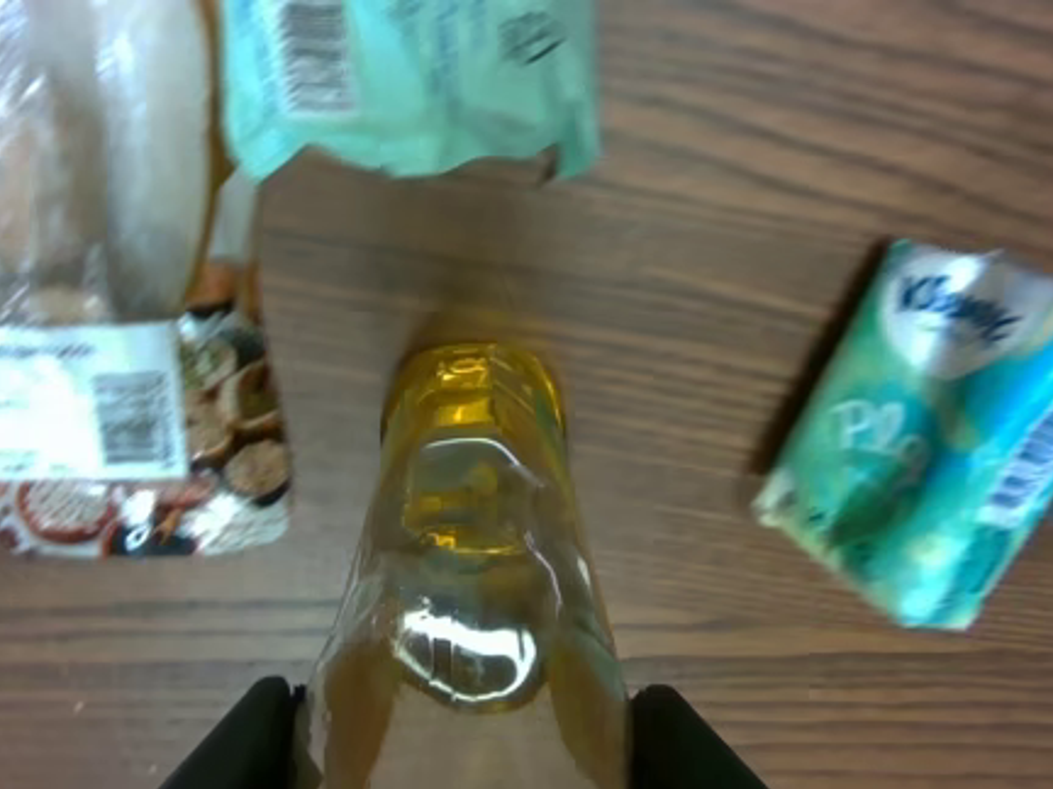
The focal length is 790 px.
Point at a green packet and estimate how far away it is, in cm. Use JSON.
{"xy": [425, 86], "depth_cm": 15.5}
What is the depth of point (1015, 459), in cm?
15.7
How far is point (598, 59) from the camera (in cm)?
17.3
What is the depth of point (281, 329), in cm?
19.4
